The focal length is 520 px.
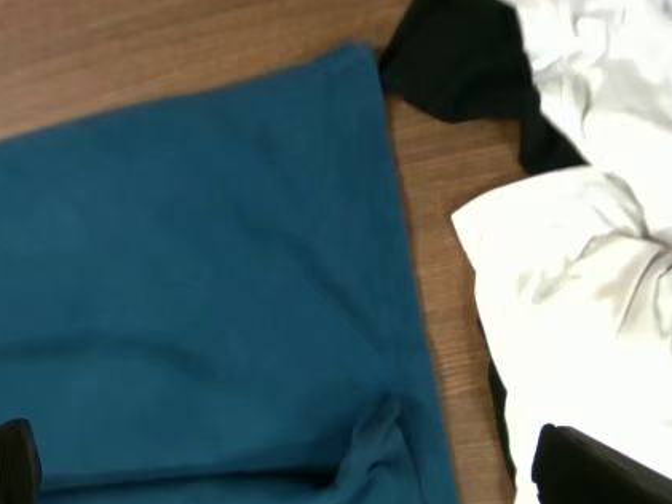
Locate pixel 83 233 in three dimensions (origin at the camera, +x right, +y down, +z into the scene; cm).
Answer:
(-17.6, -1.3, 34.7)

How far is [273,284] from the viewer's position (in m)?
0.33

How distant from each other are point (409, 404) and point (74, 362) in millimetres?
227

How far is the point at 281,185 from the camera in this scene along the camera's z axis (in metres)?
0.33

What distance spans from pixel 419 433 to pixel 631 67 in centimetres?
23.4

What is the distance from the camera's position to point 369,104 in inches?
12.88

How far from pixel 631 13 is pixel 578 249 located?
127 millimetres

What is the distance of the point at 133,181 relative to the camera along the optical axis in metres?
0.34

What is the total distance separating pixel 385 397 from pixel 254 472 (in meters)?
0.10

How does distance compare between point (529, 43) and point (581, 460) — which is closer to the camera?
point (581, 460)

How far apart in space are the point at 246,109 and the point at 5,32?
198 mm

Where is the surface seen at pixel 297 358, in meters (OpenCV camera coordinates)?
(-0.025, 0.067, 0.325)

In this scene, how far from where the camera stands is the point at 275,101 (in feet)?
1.10

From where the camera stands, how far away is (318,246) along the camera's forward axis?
1.074ft

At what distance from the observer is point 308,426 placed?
32.2cm

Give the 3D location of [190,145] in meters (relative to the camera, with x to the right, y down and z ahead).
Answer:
(-0.098, -0.071, 0.341)

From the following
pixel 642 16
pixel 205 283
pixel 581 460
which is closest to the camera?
pixel 581 460

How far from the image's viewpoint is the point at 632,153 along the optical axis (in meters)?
0.28

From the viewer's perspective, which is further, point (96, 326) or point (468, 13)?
point (96, 326)

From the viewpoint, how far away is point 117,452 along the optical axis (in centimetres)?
33.5

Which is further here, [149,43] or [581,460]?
[149,43]

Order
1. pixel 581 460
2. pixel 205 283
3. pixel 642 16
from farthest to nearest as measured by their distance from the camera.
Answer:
pixel 205 283
pixel 642 16
pixel 581 460

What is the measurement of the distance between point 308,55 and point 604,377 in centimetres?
25.6
